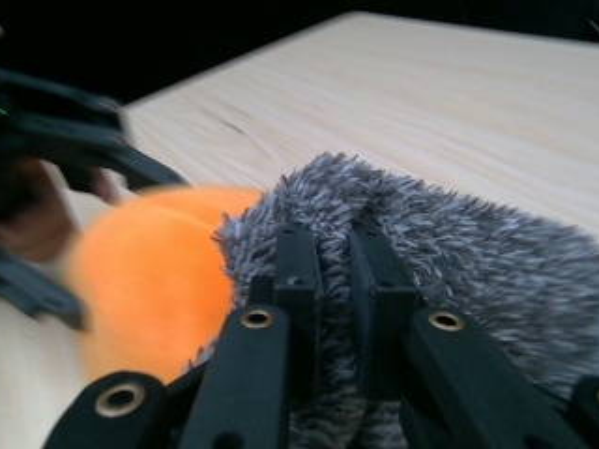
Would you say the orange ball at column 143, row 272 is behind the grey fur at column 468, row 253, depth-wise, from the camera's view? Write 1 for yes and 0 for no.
1

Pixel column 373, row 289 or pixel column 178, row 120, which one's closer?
Pixel column 373, row 289.

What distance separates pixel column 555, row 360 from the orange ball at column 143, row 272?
Around 12.0 cm.

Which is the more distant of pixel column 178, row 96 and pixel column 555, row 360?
Pixel column 178, row 96.

